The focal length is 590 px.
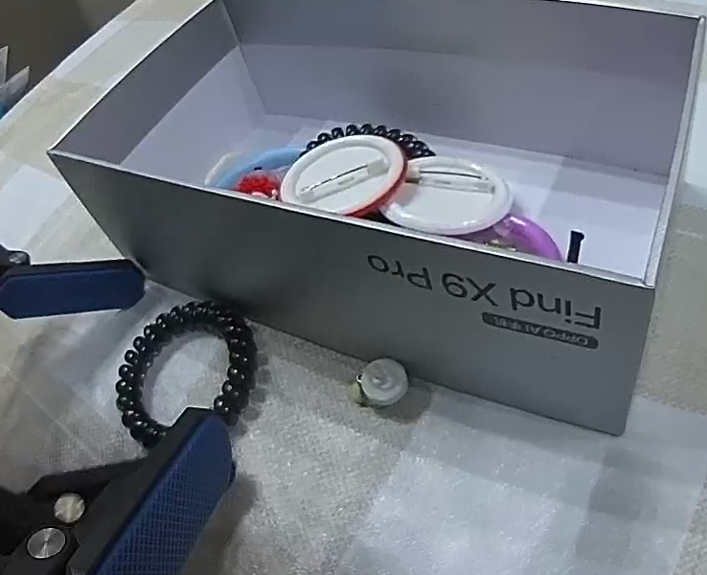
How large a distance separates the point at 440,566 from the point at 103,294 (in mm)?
140

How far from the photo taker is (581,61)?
157 millimetres

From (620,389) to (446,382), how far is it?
49 mm

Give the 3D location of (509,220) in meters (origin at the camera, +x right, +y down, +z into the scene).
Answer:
(0.046, -0.020, 0.169)

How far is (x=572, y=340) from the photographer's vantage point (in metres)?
0.11

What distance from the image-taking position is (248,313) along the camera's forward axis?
183mm

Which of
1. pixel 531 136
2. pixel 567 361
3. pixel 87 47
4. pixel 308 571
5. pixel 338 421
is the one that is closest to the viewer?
pixel 567 361

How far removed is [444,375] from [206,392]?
75 millimetres

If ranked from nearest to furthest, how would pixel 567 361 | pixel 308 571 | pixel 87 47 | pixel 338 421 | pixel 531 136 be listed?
1. pixel 567 361
2. pixel 308 571
3. pixel 338 421
4. pixel 531 136
5. pixel 87 47

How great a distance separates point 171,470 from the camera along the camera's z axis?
98 mm

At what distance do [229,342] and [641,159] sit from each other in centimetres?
14.4

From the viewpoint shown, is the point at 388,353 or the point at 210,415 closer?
the point at 210,415

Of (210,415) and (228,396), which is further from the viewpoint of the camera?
(228,396)

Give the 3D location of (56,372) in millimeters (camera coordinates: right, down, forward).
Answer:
(-113, 33, 201)

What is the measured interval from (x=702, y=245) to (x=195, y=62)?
193 millimetres

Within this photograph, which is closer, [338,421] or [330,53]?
[338,421]

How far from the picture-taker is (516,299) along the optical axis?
0.342 feet

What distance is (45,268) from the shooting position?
0.599ft

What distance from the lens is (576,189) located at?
0.592 ft

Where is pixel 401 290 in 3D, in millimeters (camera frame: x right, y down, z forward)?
(10, 1, 122)

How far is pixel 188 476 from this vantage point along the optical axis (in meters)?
0.10

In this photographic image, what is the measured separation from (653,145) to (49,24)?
21.80 inches

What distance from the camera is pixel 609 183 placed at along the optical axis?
17.8 cm
